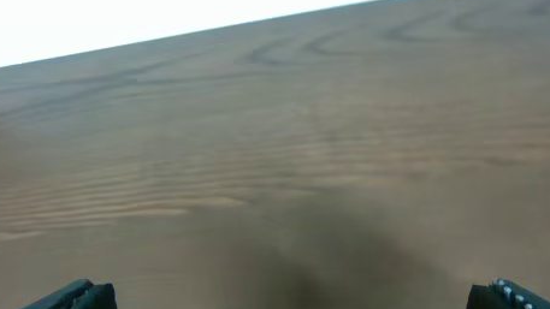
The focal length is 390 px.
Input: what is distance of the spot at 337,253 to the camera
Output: 34.3cm
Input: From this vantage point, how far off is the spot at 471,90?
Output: 44.1cm
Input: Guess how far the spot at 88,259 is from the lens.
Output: 38.8cm
